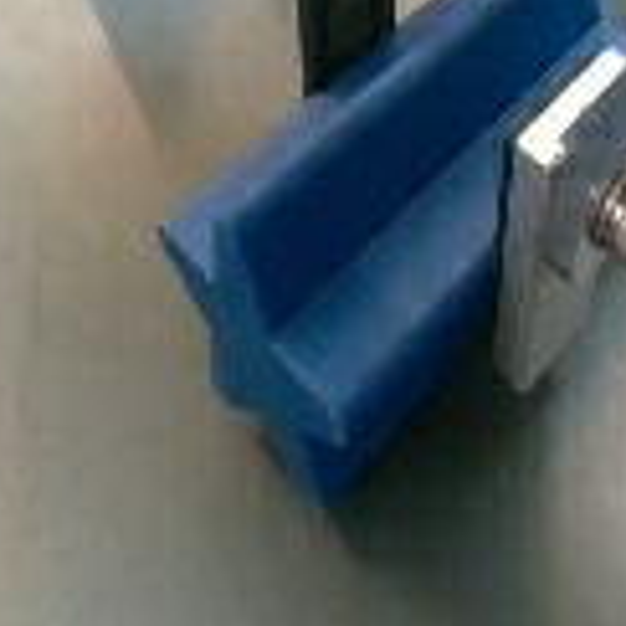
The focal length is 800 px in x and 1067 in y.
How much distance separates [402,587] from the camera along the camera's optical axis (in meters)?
0.13

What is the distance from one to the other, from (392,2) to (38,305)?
0.277ft

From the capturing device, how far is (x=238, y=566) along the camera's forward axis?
0.443 ft

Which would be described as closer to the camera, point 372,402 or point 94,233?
point 372,402

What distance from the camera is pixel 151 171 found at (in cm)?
18.7

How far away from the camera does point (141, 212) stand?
18.1cm

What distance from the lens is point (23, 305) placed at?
0.559 feet

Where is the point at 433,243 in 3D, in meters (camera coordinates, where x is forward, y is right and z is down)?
(0.133, 0.020, -0.009)

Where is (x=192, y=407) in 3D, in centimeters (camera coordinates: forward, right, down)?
(15.3, -2.2, 1.4)

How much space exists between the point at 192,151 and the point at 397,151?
0.225 feet

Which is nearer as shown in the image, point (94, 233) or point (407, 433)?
point (407, 433)

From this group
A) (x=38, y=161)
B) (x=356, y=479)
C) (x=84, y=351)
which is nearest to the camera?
(x=356, y=479)

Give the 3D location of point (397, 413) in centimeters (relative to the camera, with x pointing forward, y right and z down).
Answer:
(13.4, 1.4, 1.3)

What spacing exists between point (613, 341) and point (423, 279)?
0.05 meters

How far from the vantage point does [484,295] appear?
0.435 feet

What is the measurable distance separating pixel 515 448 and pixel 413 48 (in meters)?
0.06

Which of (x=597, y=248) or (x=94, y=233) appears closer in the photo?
(x=597, y=248)

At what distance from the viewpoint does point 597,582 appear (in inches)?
4.97

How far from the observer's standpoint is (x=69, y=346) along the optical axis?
0.16 metres

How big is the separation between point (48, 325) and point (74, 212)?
0.080 ft

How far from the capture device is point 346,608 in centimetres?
12.9

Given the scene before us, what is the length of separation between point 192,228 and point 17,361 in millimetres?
49

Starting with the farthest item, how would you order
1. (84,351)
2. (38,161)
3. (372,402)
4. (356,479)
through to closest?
1. (38,161)
2. (84,351)
3. (356,479)
4. (372,402)
